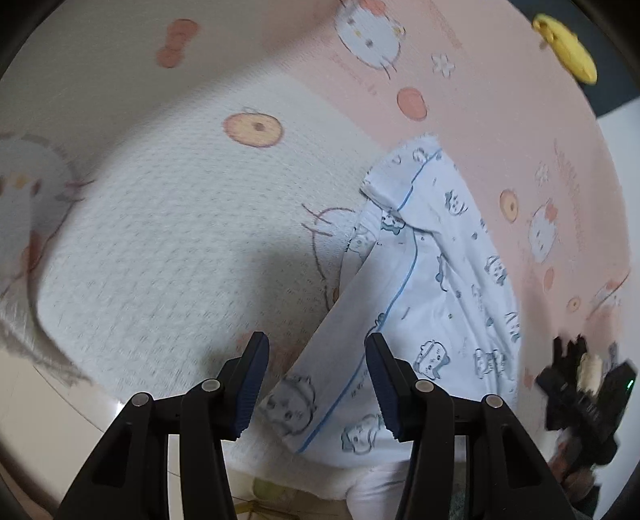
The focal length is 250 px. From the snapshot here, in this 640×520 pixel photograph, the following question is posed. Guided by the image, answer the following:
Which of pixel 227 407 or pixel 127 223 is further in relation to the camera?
pixel 127 223

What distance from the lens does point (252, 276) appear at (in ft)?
0.516

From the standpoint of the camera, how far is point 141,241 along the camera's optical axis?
0.131 meters

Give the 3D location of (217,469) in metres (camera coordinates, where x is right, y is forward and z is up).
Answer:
(-0.028, 0.045, -0.056)

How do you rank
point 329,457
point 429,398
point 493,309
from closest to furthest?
point 429,398 → point 329,457 → point 493,309

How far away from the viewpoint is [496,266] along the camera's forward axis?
0.830 feet

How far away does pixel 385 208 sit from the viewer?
235 millimetres

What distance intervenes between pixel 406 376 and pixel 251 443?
0.342ft

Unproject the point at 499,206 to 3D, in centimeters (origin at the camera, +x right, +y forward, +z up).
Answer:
(30.4, 33.4, 9.6)

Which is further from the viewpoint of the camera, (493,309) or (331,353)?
(493,309)

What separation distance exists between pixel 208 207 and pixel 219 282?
0.056m

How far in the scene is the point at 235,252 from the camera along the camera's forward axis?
15.8 cm

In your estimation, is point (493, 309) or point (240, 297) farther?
point (493, 309)

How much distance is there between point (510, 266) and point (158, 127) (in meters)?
0.505

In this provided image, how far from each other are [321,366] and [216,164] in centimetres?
16.8

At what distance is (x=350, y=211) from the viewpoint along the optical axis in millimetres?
215

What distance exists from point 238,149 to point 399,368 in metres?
0.200

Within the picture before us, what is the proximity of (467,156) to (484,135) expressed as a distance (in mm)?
61

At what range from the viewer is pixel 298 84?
10.04 inches

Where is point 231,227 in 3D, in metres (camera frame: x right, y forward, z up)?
(-0.061, 0.164, 0.023)

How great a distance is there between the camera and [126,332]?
109mm

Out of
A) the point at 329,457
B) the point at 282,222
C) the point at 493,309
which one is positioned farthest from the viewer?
the point at 493,309

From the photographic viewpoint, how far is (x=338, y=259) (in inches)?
7.54
